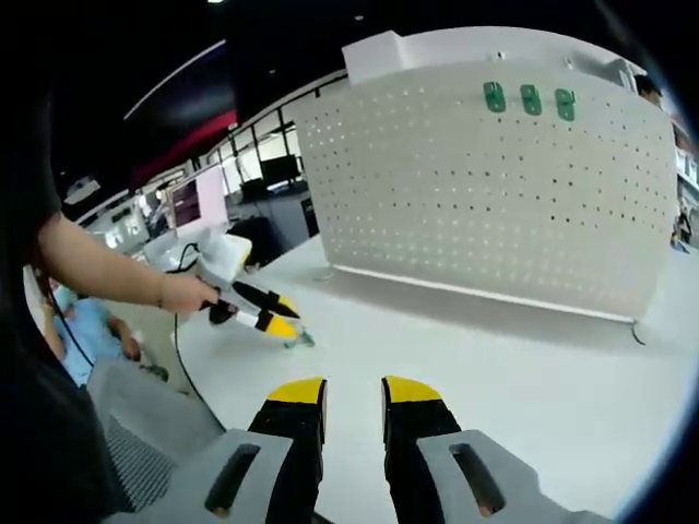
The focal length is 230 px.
The distance between the lens and point column 338, row 326 is 14.4 inches.
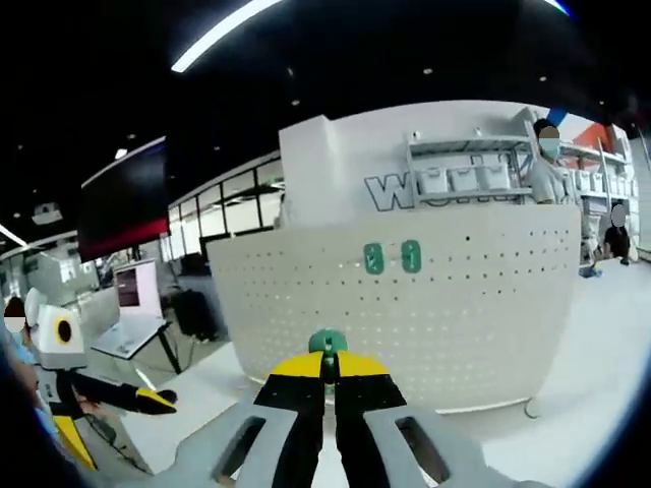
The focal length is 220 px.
The distance between the lens and point column 191, row 399 is 14.7 inches.
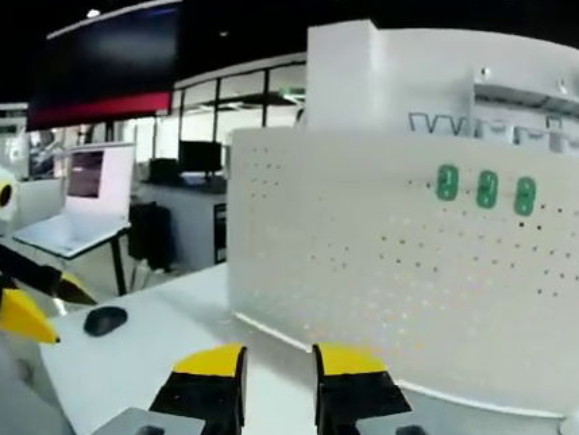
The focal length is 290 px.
The distance between the lens and point column 361, row 223 is 15.0 inches.
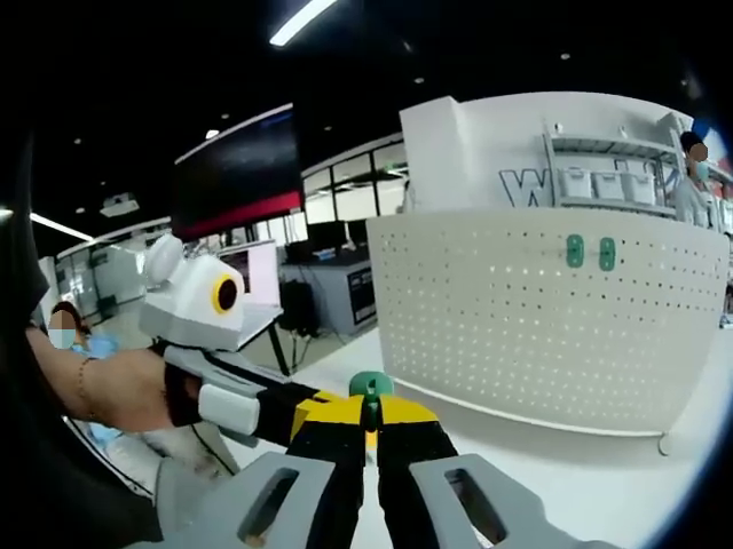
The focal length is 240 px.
The distance between the lens and point column 460, row 360 is 16.0 inches.
